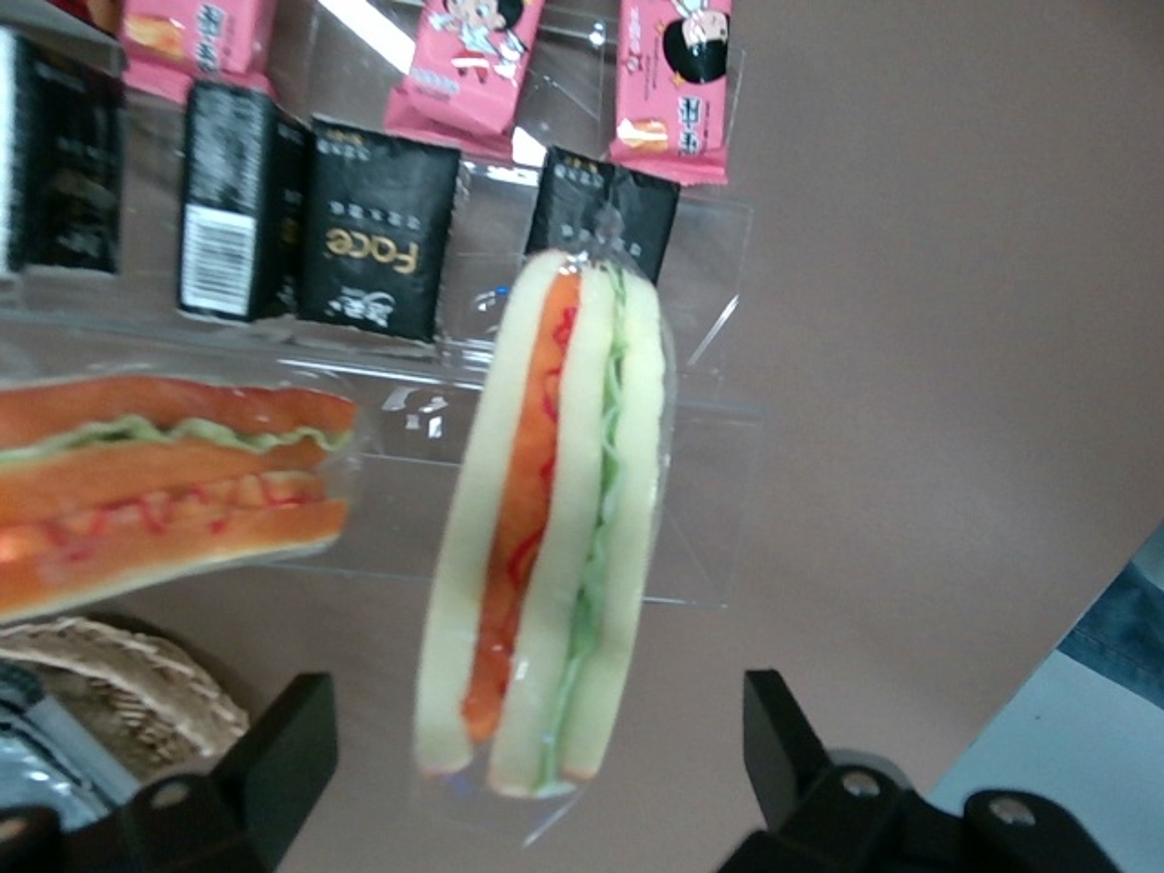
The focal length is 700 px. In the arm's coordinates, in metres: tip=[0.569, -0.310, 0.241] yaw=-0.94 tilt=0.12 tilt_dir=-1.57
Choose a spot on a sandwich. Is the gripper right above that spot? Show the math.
Sandwich: pixel (548, 528)
Going straight down, the gripper lands at: (544, 661)
Offset right in the image ~ 0.002 m
Offset up in the image ~ 0.025 m
Image right, in the arm's axes = (cos(yaw), sin(yaw)) = (cos(-0.94), sin(-0.94)) = (0.590, -0.808)
Image up, in the arm's axes = (-sin(yaw), cos(yaw)) = (0.808, 0.590)
Move = offset right * image right + offset up * image up = 0.002 * (0.590, -0.808) + 0.025 * (0.808, 0.590) = (0.021, 0.013) m
Target = tip + move = (0.569, -0.310) + (0.021, 0.013) = (0.590, -0.297) m
Distance to move = sqrt(0.021**2 + 0.013**2) = 0.025 m
Lined up (within 0.02 m)? 0.025 >= 0.02, so no
